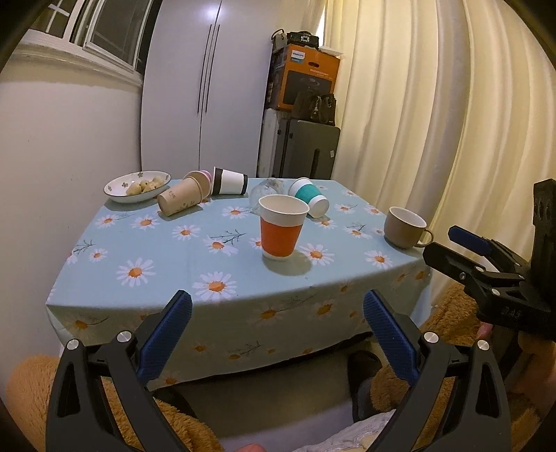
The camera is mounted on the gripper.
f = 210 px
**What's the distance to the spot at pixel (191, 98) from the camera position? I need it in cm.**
132.7cm

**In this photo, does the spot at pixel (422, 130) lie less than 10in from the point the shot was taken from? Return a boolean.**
false

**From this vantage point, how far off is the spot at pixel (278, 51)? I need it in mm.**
1253mm

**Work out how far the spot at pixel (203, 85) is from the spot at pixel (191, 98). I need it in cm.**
14.1cm

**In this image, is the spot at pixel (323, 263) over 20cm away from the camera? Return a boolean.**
true

